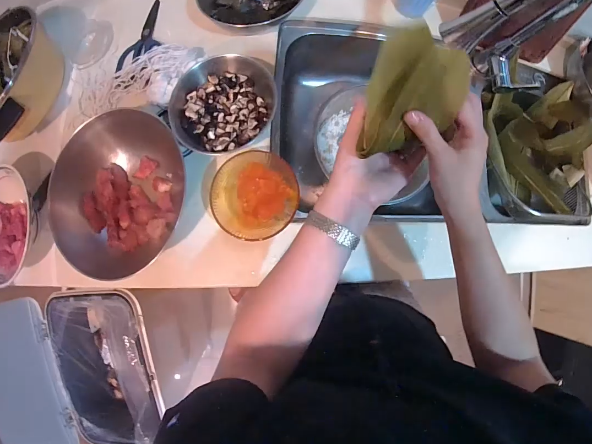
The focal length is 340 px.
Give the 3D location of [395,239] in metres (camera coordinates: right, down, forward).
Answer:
(0.163, 0.029, 0.542)

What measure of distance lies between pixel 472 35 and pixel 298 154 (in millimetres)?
508

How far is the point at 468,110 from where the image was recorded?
0.939ft

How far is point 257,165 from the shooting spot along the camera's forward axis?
513 millimetres

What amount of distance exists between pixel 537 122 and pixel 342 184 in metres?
0.681

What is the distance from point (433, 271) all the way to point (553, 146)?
18.49 inches

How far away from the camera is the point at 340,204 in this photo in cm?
34.4

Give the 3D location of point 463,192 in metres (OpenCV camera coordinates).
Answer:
(0.165, -0.032, 0.306)

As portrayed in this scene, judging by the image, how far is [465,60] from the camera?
24.1cm

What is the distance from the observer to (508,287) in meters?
0.319

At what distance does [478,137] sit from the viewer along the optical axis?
0.291 m

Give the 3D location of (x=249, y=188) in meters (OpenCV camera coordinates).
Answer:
(-0.071, -0.050, 0.509)

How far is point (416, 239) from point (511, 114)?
440 millimetres

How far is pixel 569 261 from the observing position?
1.943ft

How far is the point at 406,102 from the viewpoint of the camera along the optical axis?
0.290 meters

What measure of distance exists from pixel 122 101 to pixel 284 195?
0.353 m

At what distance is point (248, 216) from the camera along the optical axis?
0.515 meters

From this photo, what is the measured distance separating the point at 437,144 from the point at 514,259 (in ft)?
1.419
